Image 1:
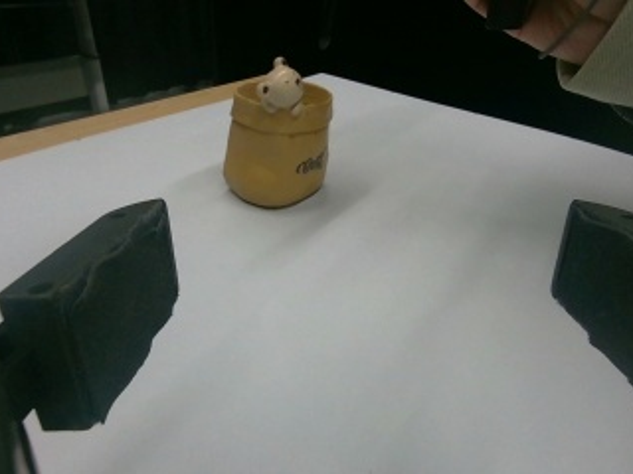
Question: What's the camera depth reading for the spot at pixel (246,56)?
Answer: It's 1382 mm away.

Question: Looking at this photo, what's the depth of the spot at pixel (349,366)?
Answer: Roughly 214 mm from the viewpoint.

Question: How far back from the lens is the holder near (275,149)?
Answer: I'd estimate 307 mm.

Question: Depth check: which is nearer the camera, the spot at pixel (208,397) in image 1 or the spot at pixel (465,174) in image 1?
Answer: The spot at pixel (208,397) in image 1 is closest.

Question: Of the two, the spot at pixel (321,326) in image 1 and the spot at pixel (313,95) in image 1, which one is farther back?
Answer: Farther: the spot at pixel (313,95) in image 1

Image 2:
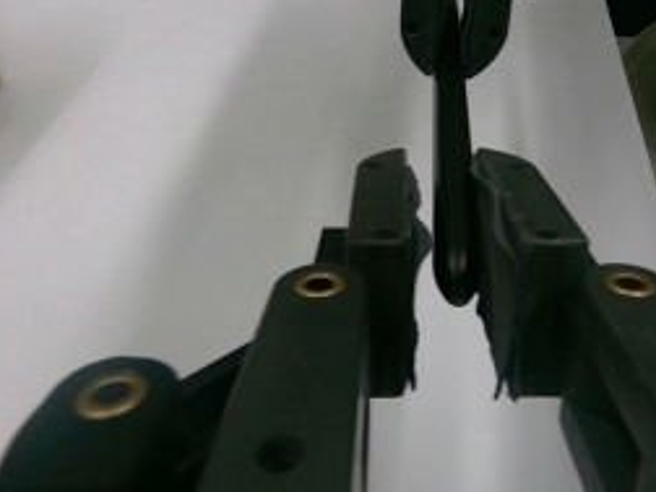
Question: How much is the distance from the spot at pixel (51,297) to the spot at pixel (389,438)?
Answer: That's roughly 117 mm.

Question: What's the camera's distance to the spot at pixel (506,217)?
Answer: Estimated at 84 mm.

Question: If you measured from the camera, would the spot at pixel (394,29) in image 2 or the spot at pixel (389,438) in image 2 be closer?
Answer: The spot at pixel (389,438) in image 2 is nearer the lens.

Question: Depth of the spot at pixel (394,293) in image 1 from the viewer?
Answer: The camera is 262 mm from the spot at pixel (394,293) in image 1.

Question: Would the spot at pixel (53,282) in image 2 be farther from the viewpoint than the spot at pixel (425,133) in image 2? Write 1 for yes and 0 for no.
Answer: 0

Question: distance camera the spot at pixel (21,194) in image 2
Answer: I'd estimate 225 mm.

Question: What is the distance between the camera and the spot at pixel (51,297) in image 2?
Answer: I'd estimate 193 mm.

